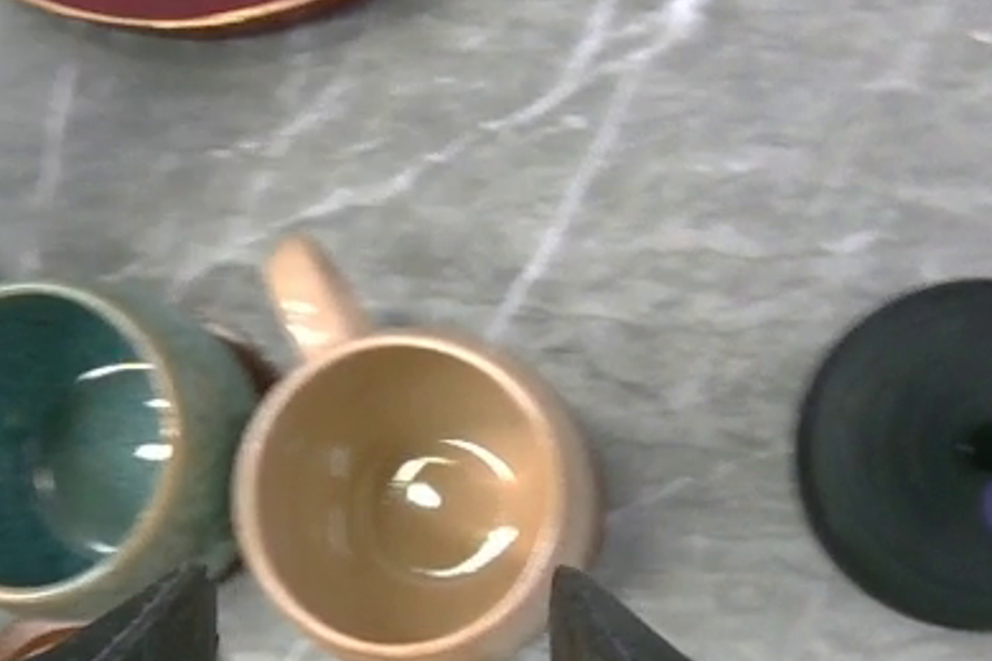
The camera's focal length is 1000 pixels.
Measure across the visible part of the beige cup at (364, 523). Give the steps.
Physical size ~ 8.7 cm
Endpoints: (304, 629), (471, 338)
Apparent size = sqrt((471 - 304)**2 + (629 - 338)**2) = 336 px
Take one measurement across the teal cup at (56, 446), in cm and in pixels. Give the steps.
Physical size ~ 9.3 cm
Endpoints: (32, 617), (80, 287)
Apparent size = sqrt((80 - 32)**2 + (617 - 287)**2) = 333 px
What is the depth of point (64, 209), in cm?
38.6
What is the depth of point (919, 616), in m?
0.321
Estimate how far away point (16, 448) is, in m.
0.343
